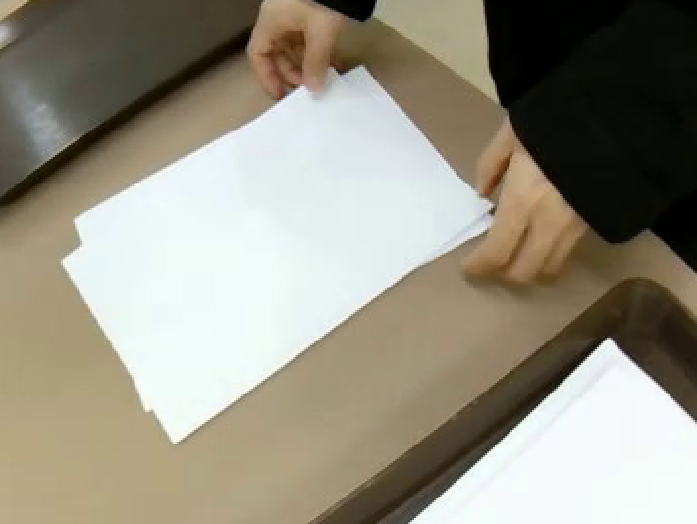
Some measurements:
Guess how far the surface at (307, 112) is from the lens. [inches] Tell me briefly.
=> Depth: 24.4 inches.
How far does the surface at (236, 197) sit from the surface at (370, 487)? [inches] Tell me briefly.
=> Somewhere around 10.7 inches.
Which has more distance from the camera: the surface at (236, 197) or the surface at (517, 252)? Tell me briefly.
=> Looks like the surface at (236, 197).
Let me know the depth of the surface at (293, 419). [inches] Tell me briefly.
=> The depth is 18.6 inches.
What is the depth value of the surface at (370, 487)? [inches] Tell me briefly.
=> Close to 16.4 inches.
In this picture, how far from the camera is the surface at (240, 271)? [inches] Tell me briefly.
=> Estimated at 21.3 inches.
